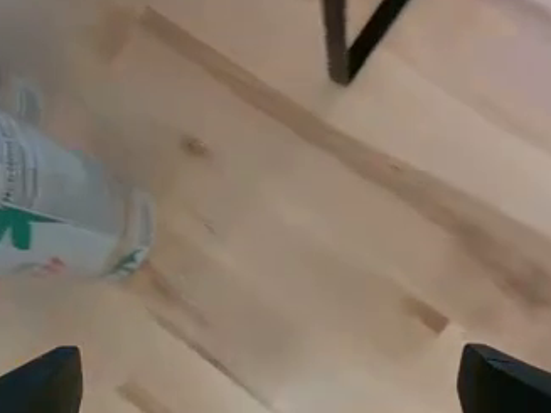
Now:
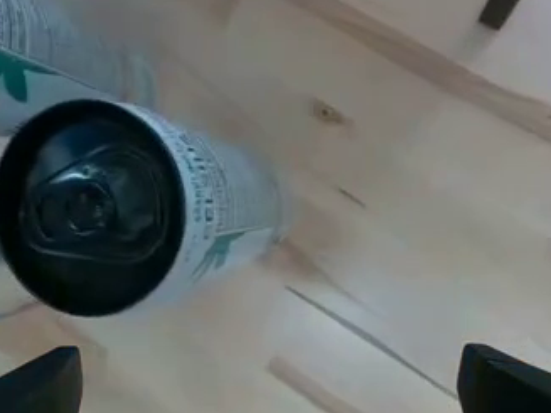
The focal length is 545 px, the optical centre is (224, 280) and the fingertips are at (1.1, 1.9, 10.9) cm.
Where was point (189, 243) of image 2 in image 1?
out of view
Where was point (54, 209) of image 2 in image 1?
out of view
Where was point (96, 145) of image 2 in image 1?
out of view
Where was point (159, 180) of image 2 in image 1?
out of view
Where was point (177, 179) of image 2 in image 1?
out of view
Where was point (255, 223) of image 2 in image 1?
[77, 219]
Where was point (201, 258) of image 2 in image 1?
out of view
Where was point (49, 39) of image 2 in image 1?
out of view
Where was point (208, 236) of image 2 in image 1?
out of view
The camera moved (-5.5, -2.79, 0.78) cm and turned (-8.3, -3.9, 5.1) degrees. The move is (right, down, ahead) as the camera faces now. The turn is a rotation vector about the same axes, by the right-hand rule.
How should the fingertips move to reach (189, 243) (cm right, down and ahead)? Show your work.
Match in image 1: out of view, so can't triangulate
Estimated depth ≈ 13.6 cm
Right of the camera = (x − centre x) × depth / focal length = (189 − 224) × 13.6 / 545 = -0.9 cm
Down from the camera = (y − centre y) × depth / focal length = (243 − 280) × 13.6 / 545 = -0.9 cm
Offset = (right, down, depth) − fingertips = (-0.9, -0.9, 13.6) − (1.1, 1.9, 10.9) = (-2.0, -2.8, 2.7) cm
Is that point where the fingertips would close? no
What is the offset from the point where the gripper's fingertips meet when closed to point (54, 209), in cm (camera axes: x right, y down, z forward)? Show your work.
Match in image 1: out of view, so can't triangulate
Estimated depth ≈ 14.1 cm
Right of the camera = (x − centre x) × depth / focal length = (54 − 224) × 14.1 / 545 = -4.4 cm
Down from the camera = (y − centre y) × depth / focal length = (209 − 280) × 14.1 / 545 = -1.8 cm
Offset = (right, down, depth) − fingertips = (-4.4, -1.8, 14.1) − (1.1, 1.9, 10.9) = (-5.5, -3.7, 3.2) cm
Is that point where the fingertips would close? no
